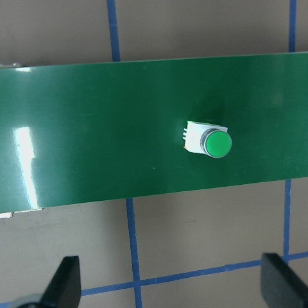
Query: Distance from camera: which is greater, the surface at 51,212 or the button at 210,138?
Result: The surface at 51,212
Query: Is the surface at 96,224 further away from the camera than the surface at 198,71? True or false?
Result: True
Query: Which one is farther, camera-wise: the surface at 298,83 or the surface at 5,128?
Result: The surface at 298,83
